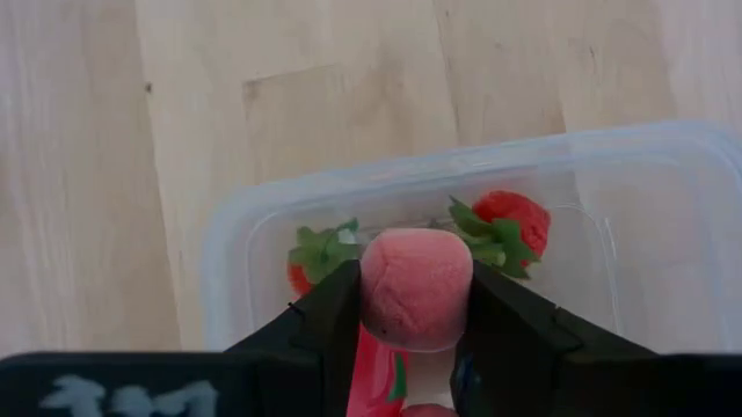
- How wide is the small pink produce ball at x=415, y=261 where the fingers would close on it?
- roughly 26 mm
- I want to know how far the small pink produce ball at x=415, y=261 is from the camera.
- roughly 91 mm
